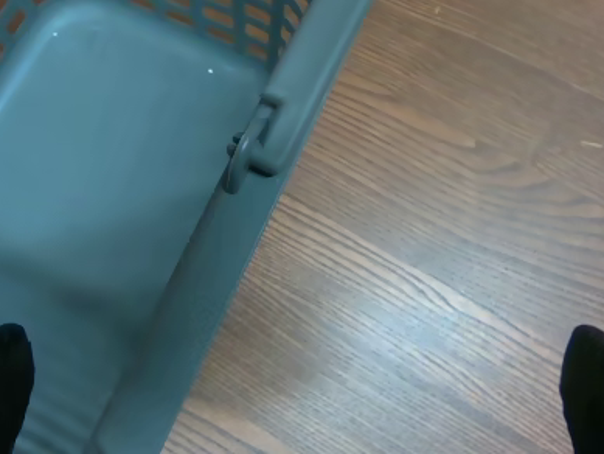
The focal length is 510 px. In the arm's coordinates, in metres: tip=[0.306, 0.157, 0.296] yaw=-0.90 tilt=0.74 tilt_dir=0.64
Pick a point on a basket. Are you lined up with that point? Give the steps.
Basket: pixel (69, 50)
Going straight down, the gripper lands at: (279, 329)
Error right in the image ~ -0.179 m
Error up in the image ~ 0.220 m
Image right, in the arm's axes = (cos(yaw), sin(yaw)) = (cos(-0.90), sin(-0.90)) = (0.622, -0.783)
Image up, in the arm's axes = (-sin(yaw), cos(yaw)) = (0.783, 0.622)
Move = error right * image right + error up * image up = -0.179 * (0.622, -0.783) + 0.220 * (0.783, 0.622) = (0.061, 0.277) m
New position = tip + move = (0.306, 0.157) + (0.061, 0.277) = (0.367, 0.434) m
Length of the move = sqrt(0.061**2 + 0.277**2) = 0.284 m
Lined up (within 0.02 m)? 0.284 >= 0.02, so no
